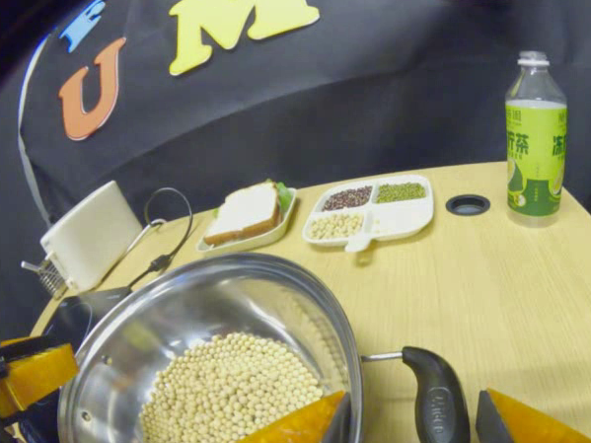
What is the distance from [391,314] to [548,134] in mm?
234

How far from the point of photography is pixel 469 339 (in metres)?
0.184

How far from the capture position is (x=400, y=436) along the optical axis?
0.141 m

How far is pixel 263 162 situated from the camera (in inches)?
27.89

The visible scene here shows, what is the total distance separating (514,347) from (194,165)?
754 millimetres

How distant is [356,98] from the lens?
1.927 ft

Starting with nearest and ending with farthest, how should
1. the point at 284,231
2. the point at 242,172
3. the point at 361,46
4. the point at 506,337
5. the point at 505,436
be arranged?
the point at 505,436, the point at 506,337, the point at 284,231, the point at 361,46, the point at 242,172

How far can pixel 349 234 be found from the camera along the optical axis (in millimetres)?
353

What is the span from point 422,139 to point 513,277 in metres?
0.449

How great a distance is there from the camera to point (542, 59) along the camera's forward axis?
0.193 meters

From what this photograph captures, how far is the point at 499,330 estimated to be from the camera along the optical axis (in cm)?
17.8

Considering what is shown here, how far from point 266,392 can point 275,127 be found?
58.6cm

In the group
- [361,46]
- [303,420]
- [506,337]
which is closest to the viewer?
[303,420]

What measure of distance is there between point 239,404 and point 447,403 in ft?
0.533

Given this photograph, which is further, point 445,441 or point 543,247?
point 543,247

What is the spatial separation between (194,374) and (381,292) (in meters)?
0.190

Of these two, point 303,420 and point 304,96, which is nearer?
point 303,420

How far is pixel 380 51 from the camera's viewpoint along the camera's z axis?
0.528 m

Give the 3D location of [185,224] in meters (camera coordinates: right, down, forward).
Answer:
(-0.234, -0.002, 0.645)

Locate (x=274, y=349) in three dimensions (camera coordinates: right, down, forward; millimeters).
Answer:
(-22, 111, 233)

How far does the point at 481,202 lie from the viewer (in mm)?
339

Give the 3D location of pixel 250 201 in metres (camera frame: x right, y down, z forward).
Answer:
(-0.072, -0.036, 0.496)

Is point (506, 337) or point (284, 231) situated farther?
point (284, 231)
